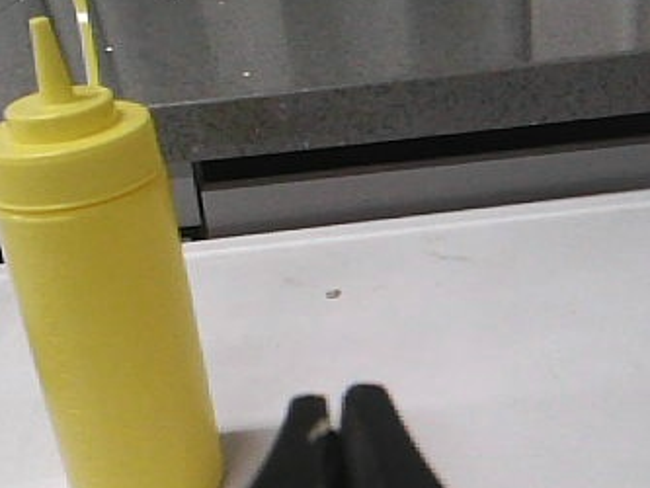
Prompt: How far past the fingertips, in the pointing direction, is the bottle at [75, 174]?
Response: 19.9 centimetres in the pointing direction.

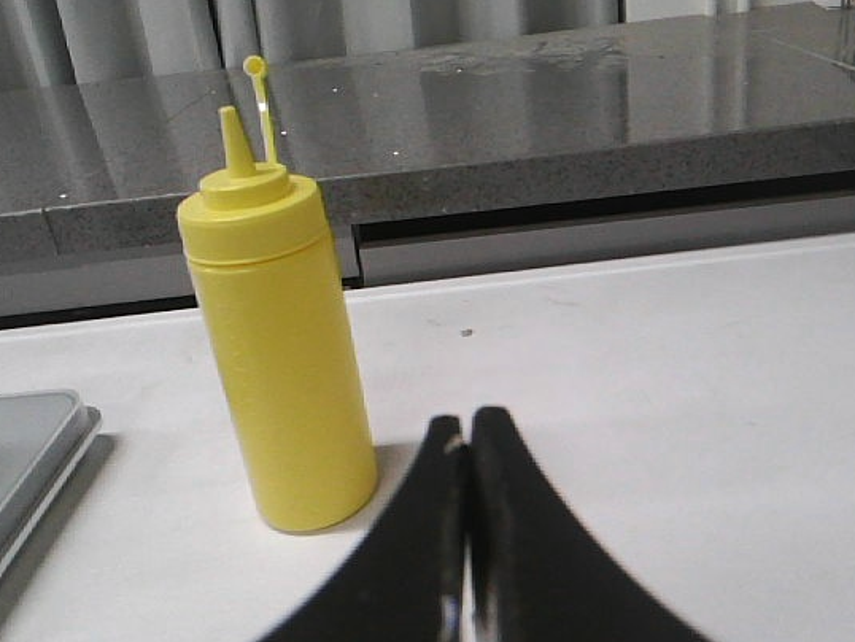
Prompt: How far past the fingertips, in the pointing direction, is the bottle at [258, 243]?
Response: 20.0 centimetres in the pointing direction.

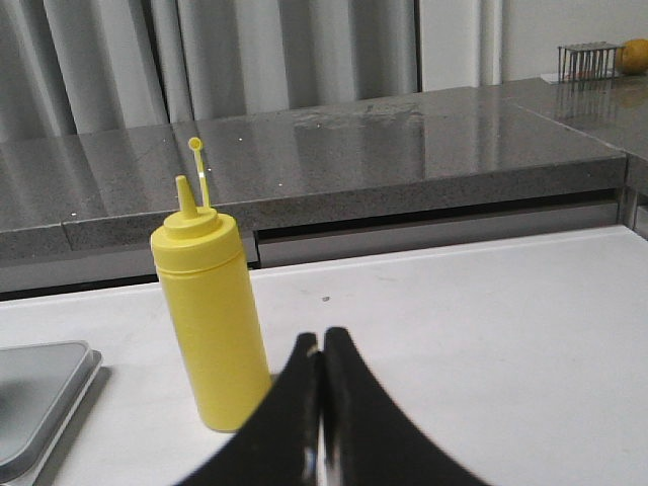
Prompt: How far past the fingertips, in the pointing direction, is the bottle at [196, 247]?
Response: 20.5 centimetres in the pointing direction.

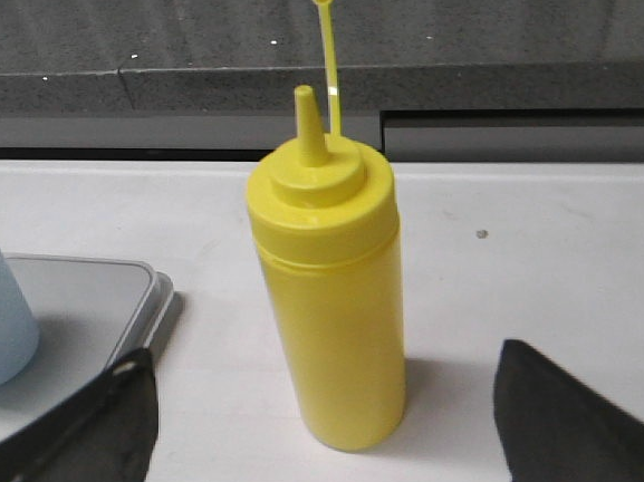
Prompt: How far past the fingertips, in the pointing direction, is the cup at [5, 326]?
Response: 15.9 centimetres in the pointing direction.

